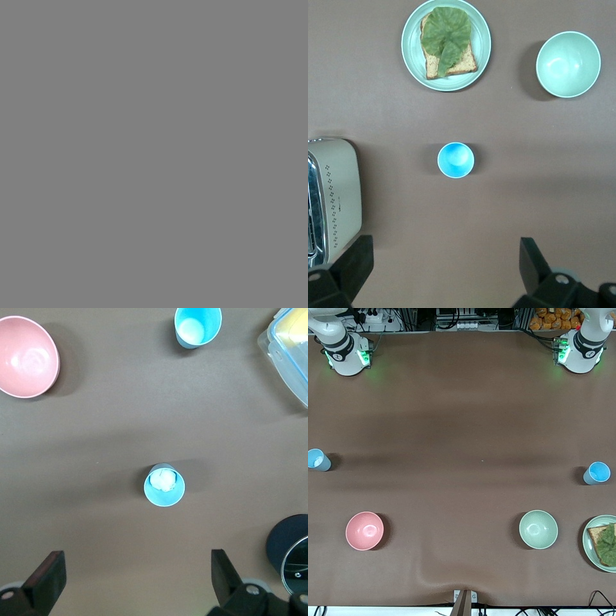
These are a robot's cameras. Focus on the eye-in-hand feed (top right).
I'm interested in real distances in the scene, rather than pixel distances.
As the crow flies, pixel (500,252) to pixel (534,222) is 4.7 in.
In this photo, of pixel (331,284) and pixel (500,252), the more distant one is pixel (500,252).
The z-distance from the camera to pixel (342,17) is 22.4 in.
The real-world distance between pixel (532,66) and pixel (342,17) is approximately 17.8 in.
